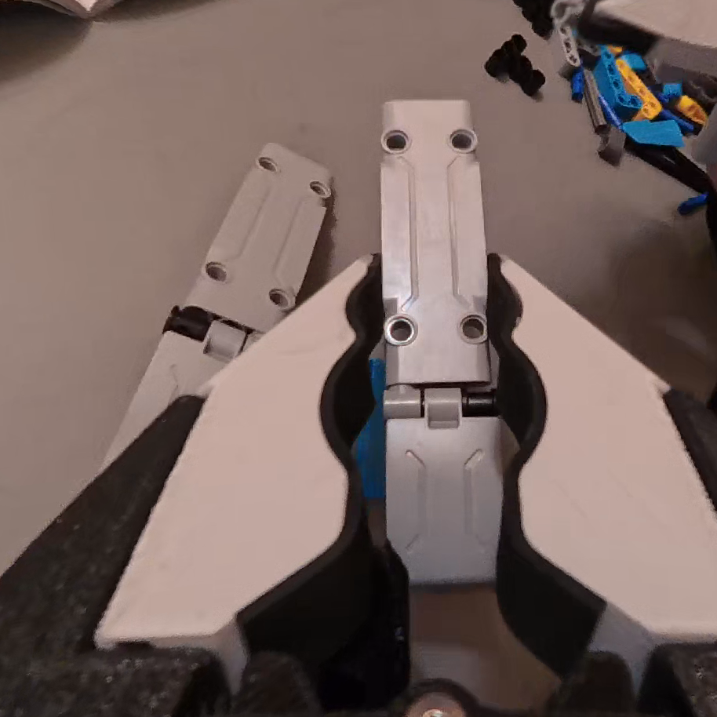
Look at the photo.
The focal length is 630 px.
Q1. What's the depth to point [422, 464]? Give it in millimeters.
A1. about 139 mm

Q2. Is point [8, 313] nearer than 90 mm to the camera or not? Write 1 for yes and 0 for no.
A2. 0

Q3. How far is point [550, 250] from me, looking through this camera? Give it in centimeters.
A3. about 23.1 cm

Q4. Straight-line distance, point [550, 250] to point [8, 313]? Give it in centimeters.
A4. about 17.3 cm

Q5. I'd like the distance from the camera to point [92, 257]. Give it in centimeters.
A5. about 17.5 cm

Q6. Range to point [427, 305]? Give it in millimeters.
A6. about 140 mm

